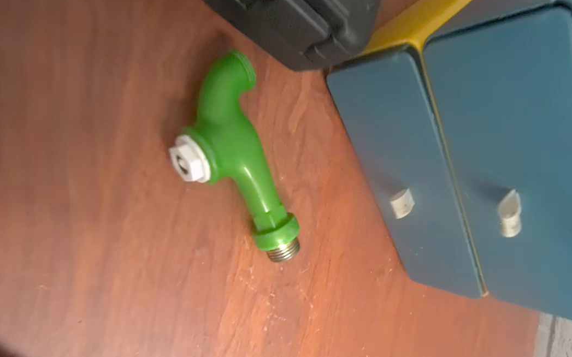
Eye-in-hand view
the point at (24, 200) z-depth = 172 mm
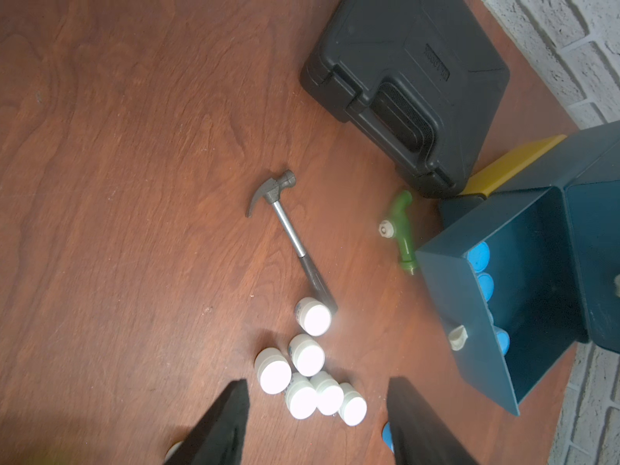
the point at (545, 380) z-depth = 517 mm
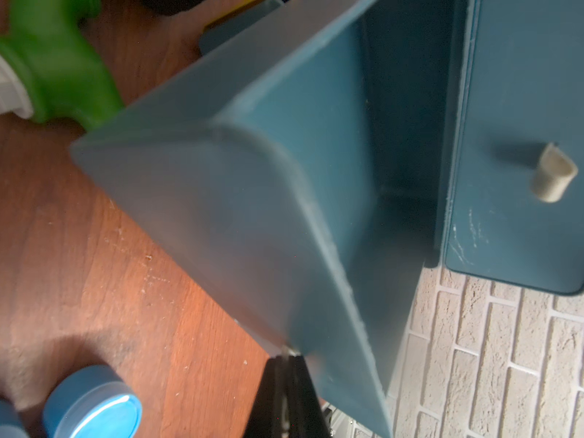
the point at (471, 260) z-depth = 175 mm
